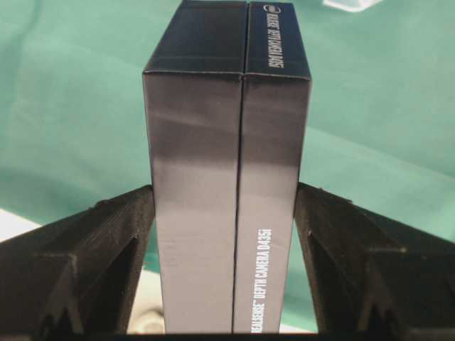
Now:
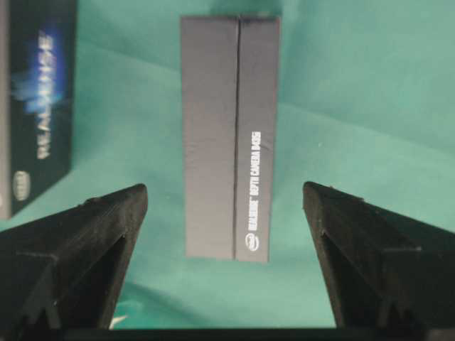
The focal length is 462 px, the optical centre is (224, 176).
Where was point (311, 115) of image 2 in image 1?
hidden
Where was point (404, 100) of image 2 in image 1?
[351, 114]
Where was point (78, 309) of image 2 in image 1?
on the gripper
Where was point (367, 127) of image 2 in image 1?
[327, 132]
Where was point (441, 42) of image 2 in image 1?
[374, 77]
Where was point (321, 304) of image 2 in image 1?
[294, 262]
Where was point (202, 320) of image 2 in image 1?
hidden
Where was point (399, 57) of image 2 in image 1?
[348, 85]
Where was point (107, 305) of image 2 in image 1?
on the gripper
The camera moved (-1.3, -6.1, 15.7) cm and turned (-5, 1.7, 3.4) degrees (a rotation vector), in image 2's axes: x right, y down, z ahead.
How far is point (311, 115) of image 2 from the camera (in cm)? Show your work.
Same point in image 1: hidden, so can't triangulate
Depth by eye ≈ 33.9 cm
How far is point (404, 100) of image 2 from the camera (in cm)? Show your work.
Same point in image 1: (351, 114)
Lens distortion: small
With the camera's turn undone = (351, 114) rotated by (5, -1.7, -3.4) degrees = (333, 66)
Disparity in x = 333 - 404 = -71 px
Pixels from centre = 333 - 224 = 109 px
Depth = (focal length · move right - pixels from centre · move ahead) / disparity = (462 · (-1.3) - 109 · 15.7) / (-71) = (-600.6 - 1711.3) / (-71) = -2311.9 / (-71) = 32.6 cm
